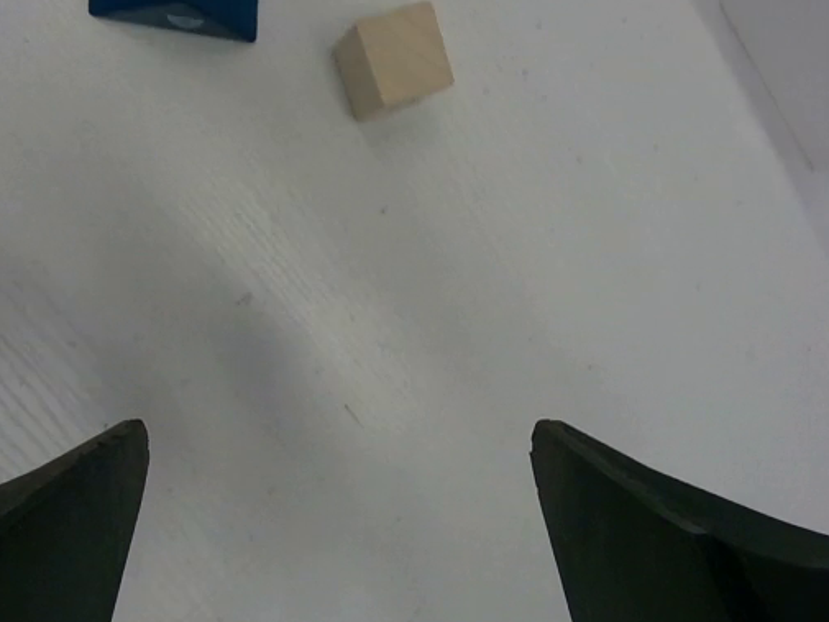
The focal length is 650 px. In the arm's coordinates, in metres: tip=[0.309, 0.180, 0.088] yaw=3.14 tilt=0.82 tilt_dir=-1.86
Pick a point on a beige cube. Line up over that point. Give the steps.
Beige cube: pixel (391, 56)
Going straight down, the gripper lands at: (269, 362)
Error right in the picture ≈ 0.038 m
Error up in the picture ≈ 0.107 m
Picture right, in the arm's axes = (cos(yaw), sin(yaw)) = (cos(3.14), sin(3.14)) = (-1.000, 0.002)
Picture up, in the arm's axes = (-sin(yaw), cos(yaw)) = (-0.002, -1.000)
Move = error right · picture right + error up · picture up = 0.038 · (-1.000, 0.002) + 0.107 · (-0.002, -1.000) = (-0.038, -0.107) m
Goal = tip + move = (0.309, 0.180) + (-0.038, -0.107) = (0.271, 0.073) m
Length of the move = √((-0.038)² + (-0.107)²) = 0.114 m
Lined up to begin with (within 0.02 m)? 0.114 ≥ 0.02, so no
